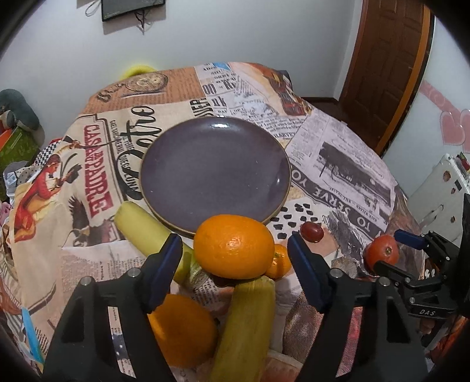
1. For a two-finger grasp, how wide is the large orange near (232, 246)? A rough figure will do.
I'd put it at 2 inches.
